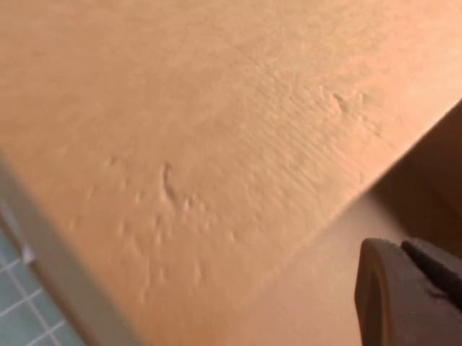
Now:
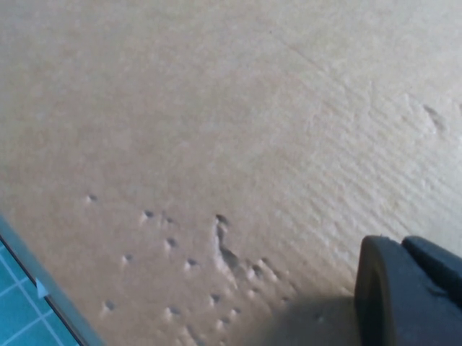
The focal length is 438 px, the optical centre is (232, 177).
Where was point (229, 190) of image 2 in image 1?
[176, 146]
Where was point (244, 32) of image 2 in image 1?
[199, 35]
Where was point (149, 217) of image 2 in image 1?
[111, 163]
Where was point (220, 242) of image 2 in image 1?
[165, 182]
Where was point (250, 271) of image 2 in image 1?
[186, 203]
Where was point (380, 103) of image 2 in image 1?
[300, 91]
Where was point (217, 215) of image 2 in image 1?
[164, 163]
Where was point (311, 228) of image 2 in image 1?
[235, 174]
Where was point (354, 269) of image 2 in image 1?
[263, 203]
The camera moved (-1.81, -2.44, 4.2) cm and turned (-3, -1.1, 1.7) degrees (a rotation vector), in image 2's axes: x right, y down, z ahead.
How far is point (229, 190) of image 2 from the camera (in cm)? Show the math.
Same point in image 1: (176, 146)
Lens distortion: small
Corrected for the turn = (176, 146) rotated by (3, 1.1, -1.7) degrees = (183, 125)
Parallax in y = 125 - 190 = -65 px
Pixels from centre = 125 - 177 = -52 px
Depth = (focal length * move down - pixels from centre * move ahead) / parallax = (438 * (-2.44) - (-52) * 4.2) / (-65) = (-1068.72 - (-218.4)) / (-65) = -850.32 / (-65) = 13.1 cm
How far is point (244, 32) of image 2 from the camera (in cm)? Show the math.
Same point in image 1: (199, 35)
Lens distortion: small
Corrected for the turn = (199, 35) rotated by (3, 1.1, -1.7) degrees = (202, 10)
Parallax in x = 202 - 244 = -42 px
Pixels from centre = 202 - 232 = -30 px
Depth = (focal length * move right - pixels from centre * move ahead) / parallax = (438 * (-1.81) - (-30) * 4.2) / (-42) = (-792.78 - (-126)) / (-42) = -666.78 / (-42) = 15.9 cm
